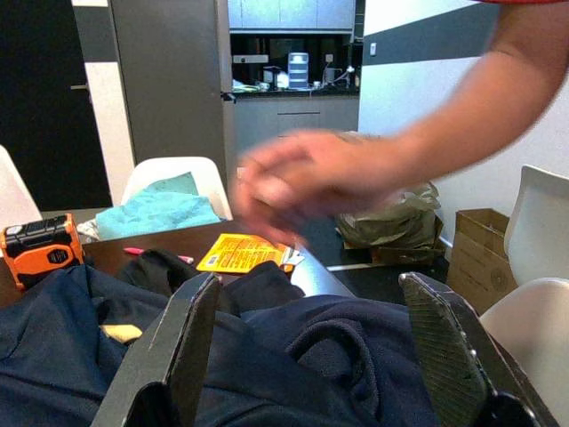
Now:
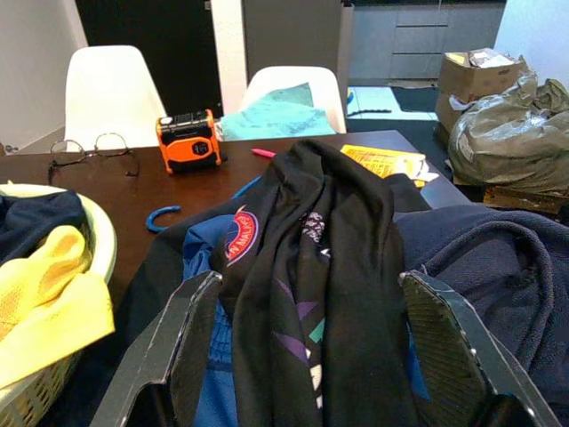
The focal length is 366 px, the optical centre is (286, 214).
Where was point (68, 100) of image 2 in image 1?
out of view
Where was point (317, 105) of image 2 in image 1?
[201, 192]
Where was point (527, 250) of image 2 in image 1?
[352, 346]
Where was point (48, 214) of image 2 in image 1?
out of view
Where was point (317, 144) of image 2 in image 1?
[163, 254]
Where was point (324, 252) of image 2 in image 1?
hidden
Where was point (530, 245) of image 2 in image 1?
[353, 341]
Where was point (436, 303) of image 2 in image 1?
on the gripper
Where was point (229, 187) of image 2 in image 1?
hidden
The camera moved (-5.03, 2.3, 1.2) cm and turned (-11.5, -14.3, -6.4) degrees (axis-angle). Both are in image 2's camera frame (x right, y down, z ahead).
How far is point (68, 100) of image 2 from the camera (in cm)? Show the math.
Same point in image 1: out of view, so can't triangulate
Estimated depth ~ 120.6 cm
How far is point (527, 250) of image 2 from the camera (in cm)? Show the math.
Same point in image 1: (352, 346)
Lens distortion: small
Without the rotation = (352, 346) rotated by (11.5, 14.3, 6.4) degrees = (435, 286)
Shift in x = 435 - 527 = -92 px
Pixels from centre = 435 - 286 = 149 px
Depth = (focal length * move right - pixels from centre * move ahead) / shift = (366 * (-5.03) - 149 * 1.2) / (-92) = (-1840.98 - 178.8) / (-92) = -2019.78 / (-92) = 22.0 cm
